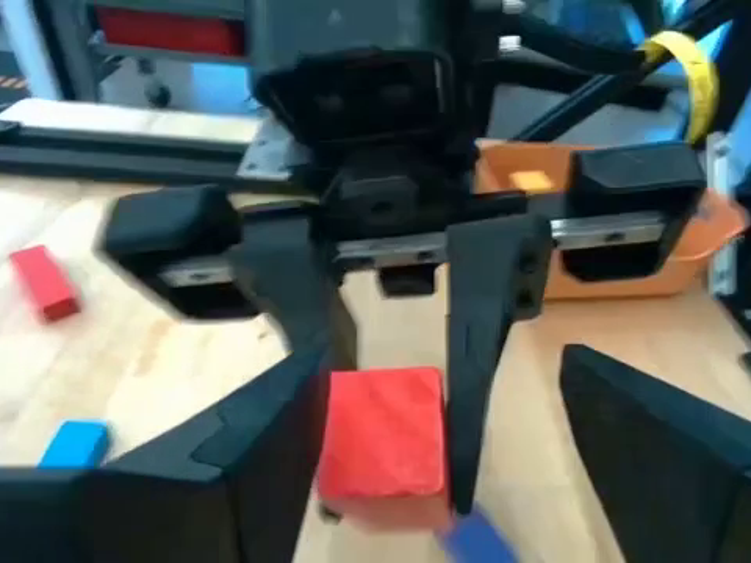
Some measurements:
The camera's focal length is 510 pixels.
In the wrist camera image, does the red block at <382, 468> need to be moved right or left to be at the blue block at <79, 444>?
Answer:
left
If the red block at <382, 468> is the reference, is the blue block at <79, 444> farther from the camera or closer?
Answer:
farther
